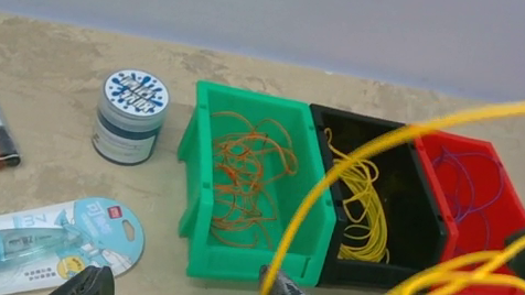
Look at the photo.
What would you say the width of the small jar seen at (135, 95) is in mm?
It's about 59 millimetres across.

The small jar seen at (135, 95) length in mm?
Estimated 91 millimetres.

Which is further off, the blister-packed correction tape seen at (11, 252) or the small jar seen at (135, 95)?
The small jar.

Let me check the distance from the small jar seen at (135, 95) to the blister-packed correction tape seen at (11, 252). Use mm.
About 173 millimetres apart.

